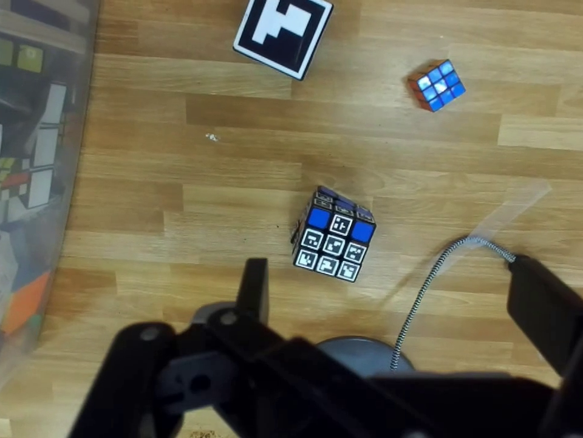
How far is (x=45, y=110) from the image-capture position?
1.103 feet

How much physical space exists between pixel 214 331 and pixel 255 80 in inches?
12.33

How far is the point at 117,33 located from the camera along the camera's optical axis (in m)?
0.381

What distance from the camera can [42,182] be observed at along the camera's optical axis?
0.363 metres

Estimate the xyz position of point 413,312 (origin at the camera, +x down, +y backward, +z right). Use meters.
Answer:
(0.090, -0.422, 0.117)

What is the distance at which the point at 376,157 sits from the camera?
1.321 feet

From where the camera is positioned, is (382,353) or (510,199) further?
(382,353)

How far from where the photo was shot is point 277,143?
403 mm

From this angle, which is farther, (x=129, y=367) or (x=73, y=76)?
(x=73, y=76)

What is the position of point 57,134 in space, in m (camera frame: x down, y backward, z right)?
(-0.068, -0.363, -0.186)

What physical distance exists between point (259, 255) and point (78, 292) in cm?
18.9

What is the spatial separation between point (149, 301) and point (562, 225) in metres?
0.412

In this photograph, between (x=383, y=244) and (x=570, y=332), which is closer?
(x=570, y=332)

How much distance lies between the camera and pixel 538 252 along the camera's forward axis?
1.394ft

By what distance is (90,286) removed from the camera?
1.500 ft

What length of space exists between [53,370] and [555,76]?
1.881 feet

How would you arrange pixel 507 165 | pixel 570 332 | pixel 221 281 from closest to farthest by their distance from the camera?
pixel 570 332, pixel 507 165, pixel 221 281

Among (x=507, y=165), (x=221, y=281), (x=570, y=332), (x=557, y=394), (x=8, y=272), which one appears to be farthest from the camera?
(x=221, y=281)

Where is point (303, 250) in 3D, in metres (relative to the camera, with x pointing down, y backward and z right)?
(0.027, -0.373, 0.011)

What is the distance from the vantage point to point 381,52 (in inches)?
14.75

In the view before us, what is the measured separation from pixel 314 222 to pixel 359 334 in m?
0.163

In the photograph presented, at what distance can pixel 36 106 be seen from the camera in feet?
1.055

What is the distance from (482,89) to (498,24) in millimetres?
51
